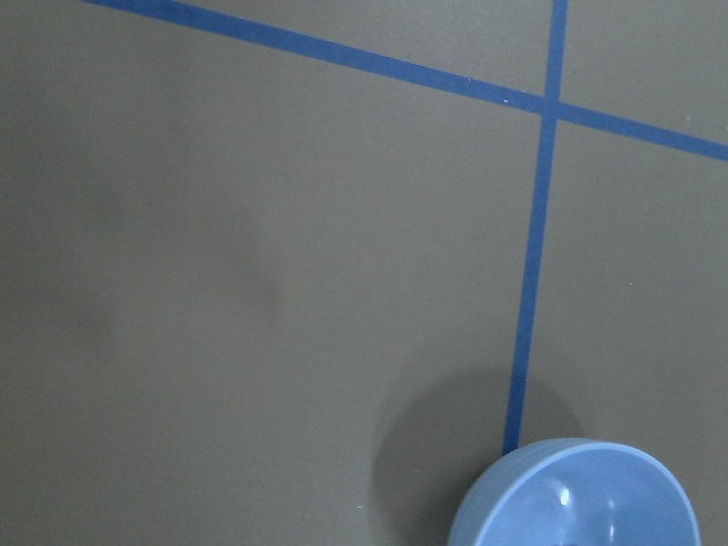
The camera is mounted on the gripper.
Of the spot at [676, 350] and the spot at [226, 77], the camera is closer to the spot at [226, 77].
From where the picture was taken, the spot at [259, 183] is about 0.254 m away.
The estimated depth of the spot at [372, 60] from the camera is 0.268 m.
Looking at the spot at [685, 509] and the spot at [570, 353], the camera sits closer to the spot at [685, 509].
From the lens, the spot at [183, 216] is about 0.245 m away.
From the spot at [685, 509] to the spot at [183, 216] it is 0.285 m.
